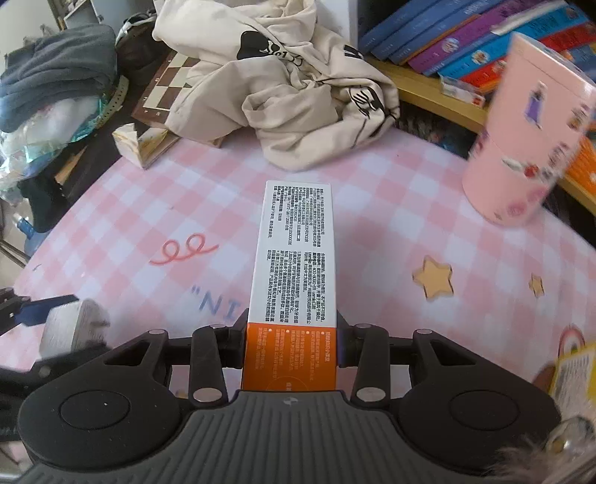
lens-to-pixel (484, 233) distance: 204 millimetres
shallower of pixel (291, 260) and pixel (400, 149): Pixel (291, 260)
distance from camera to pixel (386, 35): 265 millimetres
larger camera distance pixel (192, 269) or pixel (365, 148): Pixel (365, 148)
sensor-to-pixel (114, 341) distance: 192 millimetres
